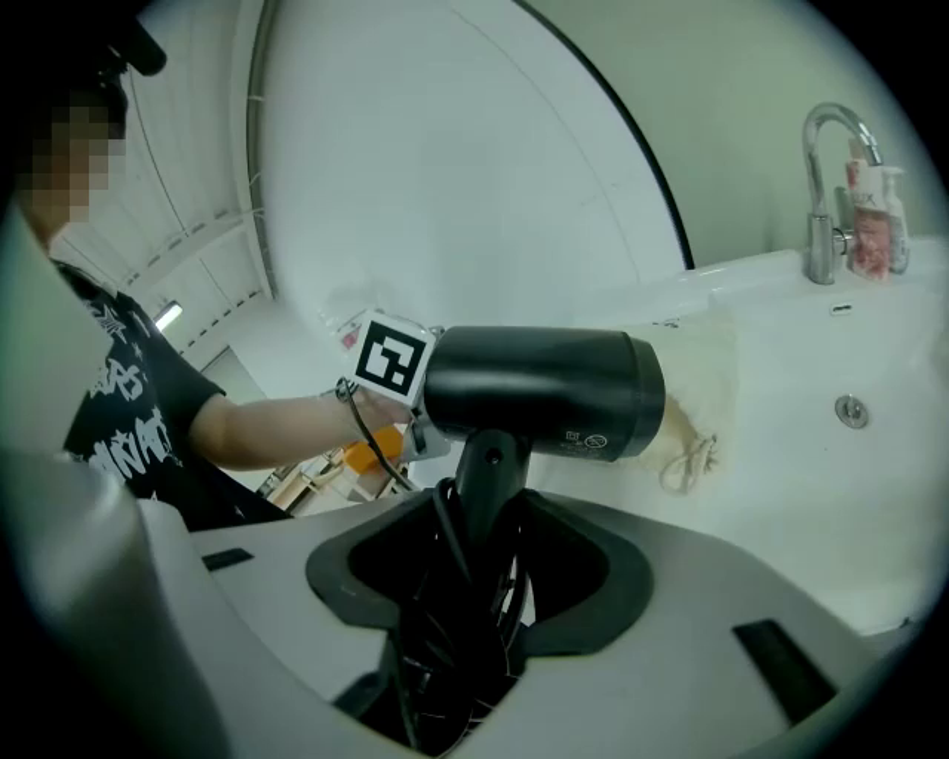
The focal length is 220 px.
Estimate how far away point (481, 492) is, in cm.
9.8
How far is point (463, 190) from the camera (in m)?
0.459
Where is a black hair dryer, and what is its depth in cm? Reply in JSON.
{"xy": [541, 390], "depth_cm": 10.3}
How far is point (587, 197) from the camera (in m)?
0.333
